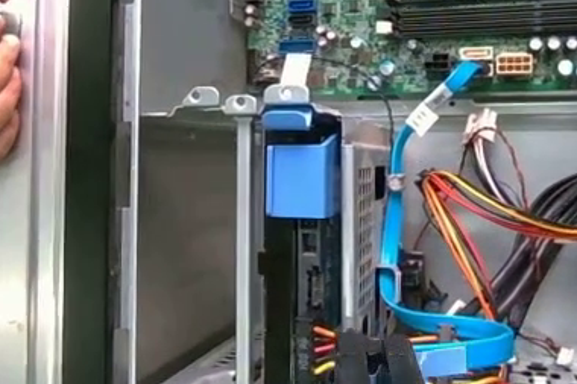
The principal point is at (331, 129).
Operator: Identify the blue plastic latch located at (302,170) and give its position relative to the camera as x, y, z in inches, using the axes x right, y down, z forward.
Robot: [-0.4, 0.6, 8.5]
